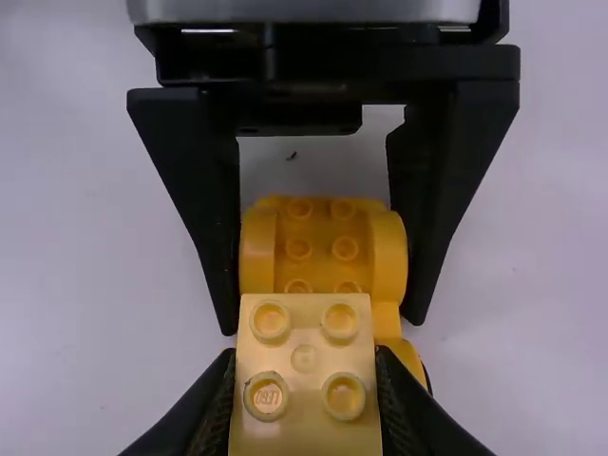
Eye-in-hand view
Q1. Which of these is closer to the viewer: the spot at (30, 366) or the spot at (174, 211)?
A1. Pretty sure it's the spot at (30, 366).

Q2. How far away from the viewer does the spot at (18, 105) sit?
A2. 196mm or so.

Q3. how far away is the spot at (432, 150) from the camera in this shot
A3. Roughly 109mm.

